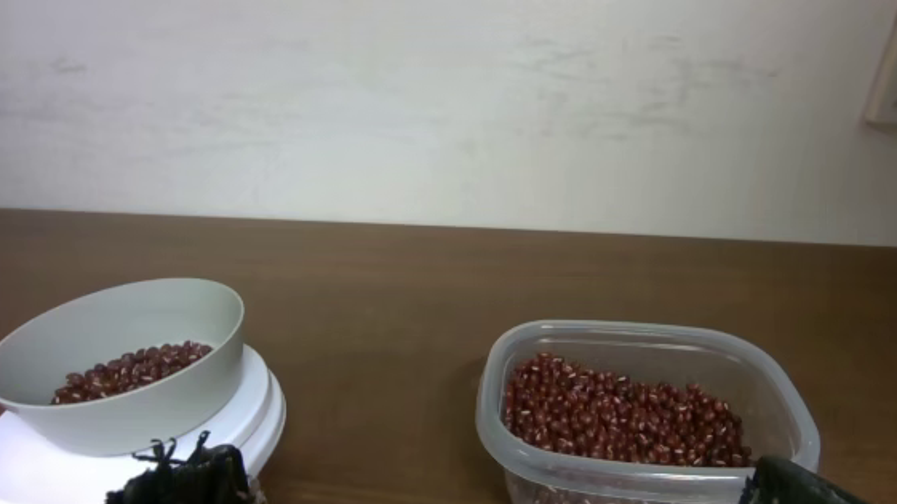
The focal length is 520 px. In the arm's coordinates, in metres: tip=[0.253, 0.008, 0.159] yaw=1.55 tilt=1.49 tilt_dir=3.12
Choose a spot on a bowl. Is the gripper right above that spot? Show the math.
Bowl: pixel (143, 314)
Going straight down, the gripper lands: below the picture
Offset right in the picture: about -0.230 m
Offset up in the picture: about 0.212 m
Picture right, in the arm's axes = (cos(yaw), sin(yaw)) = (cos(1.55), sin(1.55)) = (0.021, 1.000)
Picture up, in the arm's axes = (-sin(yaw), cos(yaw)) = (-1.000, 0.021)
Move = offset right * picture right + offset up * picture up = -0.230 * (0.021, 1.000) + 0.212 * (-1.000, 0.021) = (-0.217, -0.226) m
Target = tip + move = (0.253, 0.008) + (-0.217, -0.226) = (0.036, -0.218) m
Length of the move = sqrt((-0.217)^2 + (-0.226)^2) = 0.313 m
Lined up (within 0.02 m)? 0.313 >= 0.02, so no
